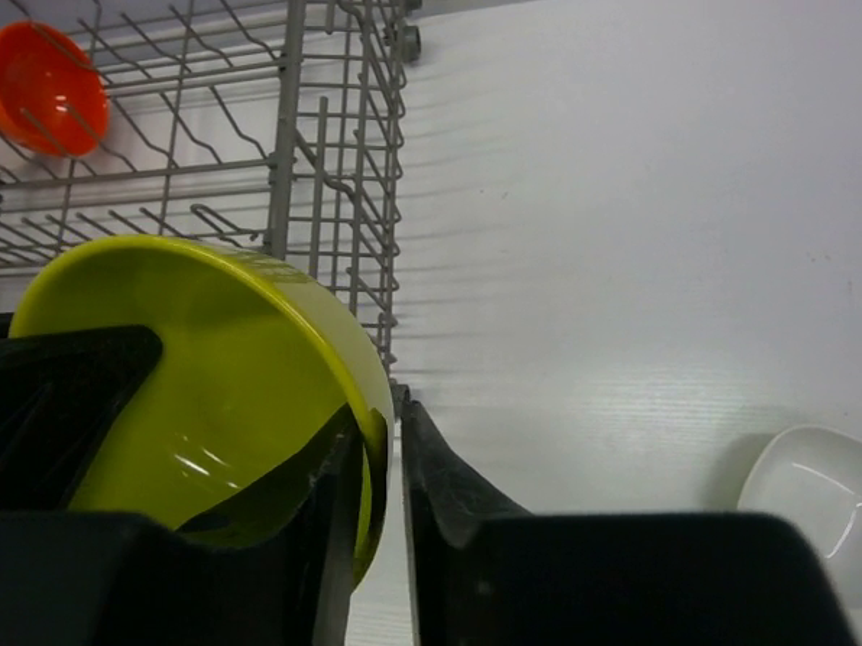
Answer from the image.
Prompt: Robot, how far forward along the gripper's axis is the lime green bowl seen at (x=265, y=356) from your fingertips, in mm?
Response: 33 millimeters.

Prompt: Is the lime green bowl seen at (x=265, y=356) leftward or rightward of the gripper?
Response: Left.

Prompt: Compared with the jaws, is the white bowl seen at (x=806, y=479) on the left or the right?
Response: Right.

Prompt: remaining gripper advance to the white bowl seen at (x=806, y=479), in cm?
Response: 9.5 centimeters.

